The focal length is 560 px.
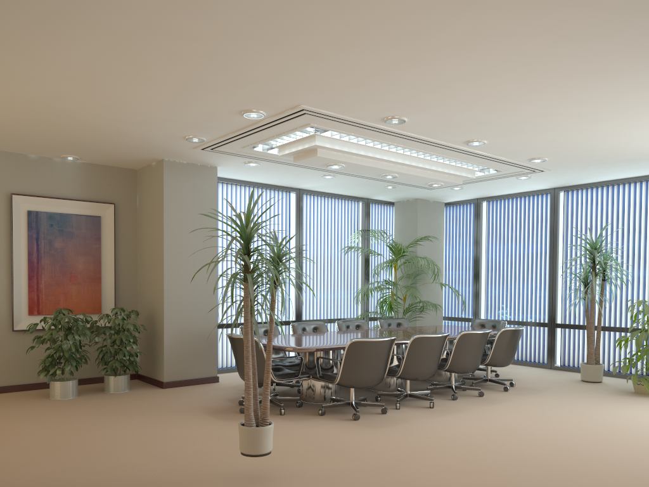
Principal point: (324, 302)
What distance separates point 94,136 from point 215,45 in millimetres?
3006

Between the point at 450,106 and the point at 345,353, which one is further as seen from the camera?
the point at 345,353

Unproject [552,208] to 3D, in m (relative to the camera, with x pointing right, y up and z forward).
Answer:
(3.83, 1.58, 9.36)

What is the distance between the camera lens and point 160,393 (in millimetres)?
7121

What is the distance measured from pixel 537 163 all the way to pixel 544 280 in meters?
2.79

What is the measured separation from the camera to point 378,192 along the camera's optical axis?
9.91 meters

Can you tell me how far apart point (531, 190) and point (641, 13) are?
6452 mm

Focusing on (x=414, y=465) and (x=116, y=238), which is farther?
(x=116, y=238)

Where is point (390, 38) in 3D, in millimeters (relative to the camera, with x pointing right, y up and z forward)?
(442, 1761, 3730)

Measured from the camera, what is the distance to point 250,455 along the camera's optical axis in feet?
12.8

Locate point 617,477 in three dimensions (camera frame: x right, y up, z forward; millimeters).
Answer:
(2156, -1281, 4111)

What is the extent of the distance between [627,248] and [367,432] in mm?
5752

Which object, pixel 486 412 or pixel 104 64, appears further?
pixel 486 412

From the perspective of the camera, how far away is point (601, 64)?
4.14m

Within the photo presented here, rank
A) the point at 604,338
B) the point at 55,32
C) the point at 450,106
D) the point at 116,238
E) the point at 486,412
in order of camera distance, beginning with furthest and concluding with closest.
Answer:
the point at 604,338 → the point at 116,238 → the point at 486,412 → the point at 450,106 → the point at 55,32

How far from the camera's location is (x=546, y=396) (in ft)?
23.4

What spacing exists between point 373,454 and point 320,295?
5705 millimetres

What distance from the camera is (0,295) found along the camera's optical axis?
702 centimetres

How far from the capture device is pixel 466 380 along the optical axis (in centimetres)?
829

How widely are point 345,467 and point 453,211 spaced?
7888 mm

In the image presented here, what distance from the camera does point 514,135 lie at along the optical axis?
609 centimetres

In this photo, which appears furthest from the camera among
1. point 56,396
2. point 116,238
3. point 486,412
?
point 116,238

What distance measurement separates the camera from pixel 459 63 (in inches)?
163
